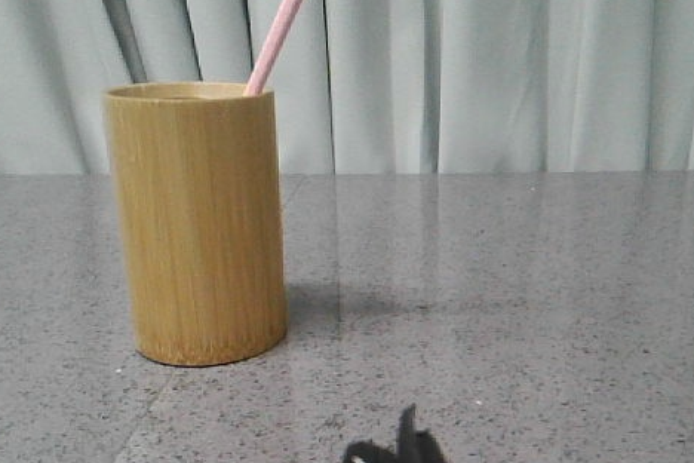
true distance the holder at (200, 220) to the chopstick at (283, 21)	9.7 centimeters
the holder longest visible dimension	14.8 centimeters
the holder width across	7.5 centimeters
